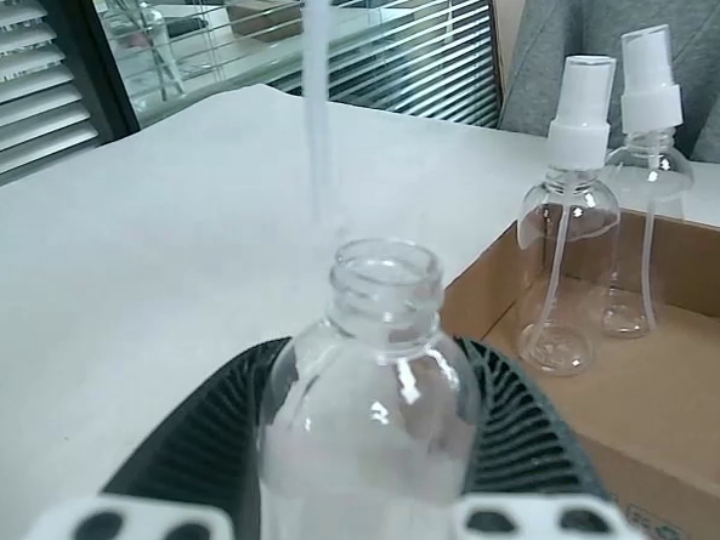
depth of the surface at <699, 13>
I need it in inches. Somewhere near 15.0 in.
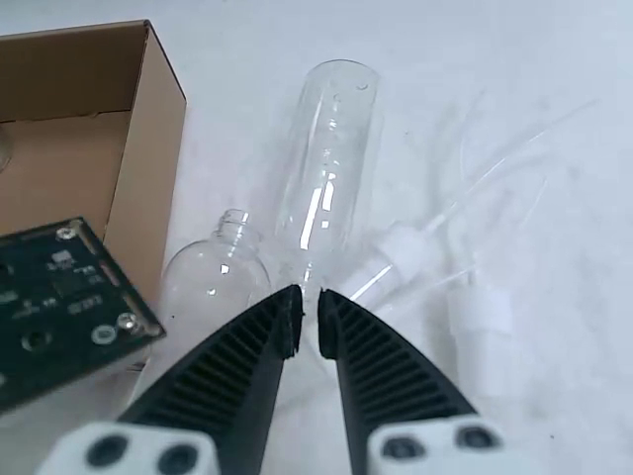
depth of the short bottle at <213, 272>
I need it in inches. Somewhere near 7.8 in.
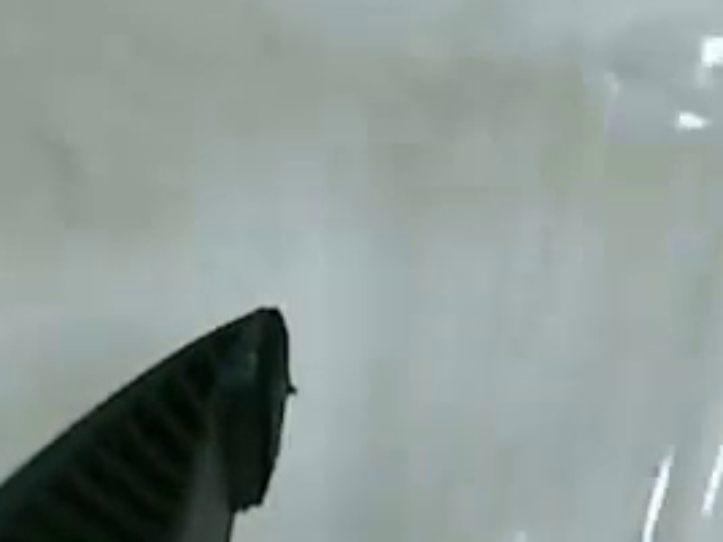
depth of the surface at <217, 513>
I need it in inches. Somewhere near 4.7 in.
